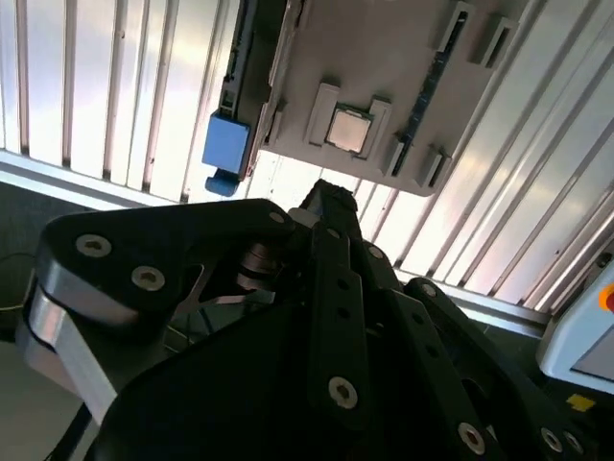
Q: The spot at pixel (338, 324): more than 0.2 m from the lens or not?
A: no
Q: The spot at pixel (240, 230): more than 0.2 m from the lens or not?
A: no
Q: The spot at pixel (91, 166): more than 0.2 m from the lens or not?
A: yes
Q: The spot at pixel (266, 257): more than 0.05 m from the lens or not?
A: yes
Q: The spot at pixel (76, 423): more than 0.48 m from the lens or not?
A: yes
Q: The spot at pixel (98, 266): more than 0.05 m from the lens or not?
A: yes
